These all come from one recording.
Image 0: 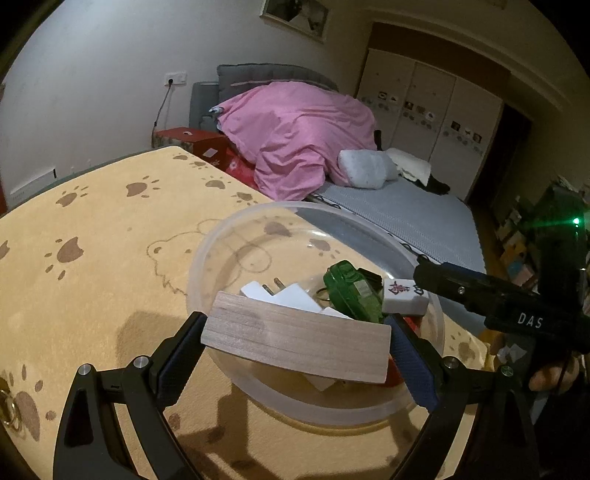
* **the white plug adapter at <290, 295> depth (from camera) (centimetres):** 17.1
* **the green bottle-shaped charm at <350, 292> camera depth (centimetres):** 17.3
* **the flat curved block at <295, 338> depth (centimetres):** 10.0
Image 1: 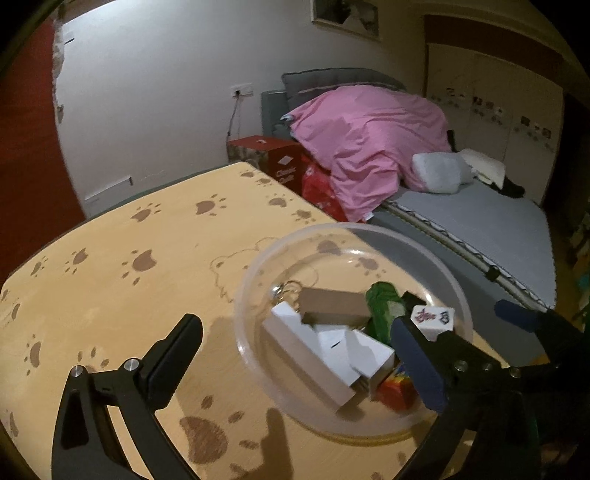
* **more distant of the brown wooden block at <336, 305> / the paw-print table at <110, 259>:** paw-print table
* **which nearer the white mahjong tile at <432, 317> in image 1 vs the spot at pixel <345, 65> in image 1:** white mahjong tile at <432, 317> in image 1
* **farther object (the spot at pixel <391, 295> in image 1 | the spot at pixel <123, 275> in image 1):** spot at pixel <123, 275> in image 1
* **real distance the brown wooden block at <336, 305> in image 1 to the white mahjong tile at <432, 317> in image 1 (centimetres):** 8.4
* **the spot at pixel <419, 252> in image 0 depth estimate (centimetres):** 94.8
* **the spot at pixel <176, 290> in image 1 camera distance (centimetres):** 23.4
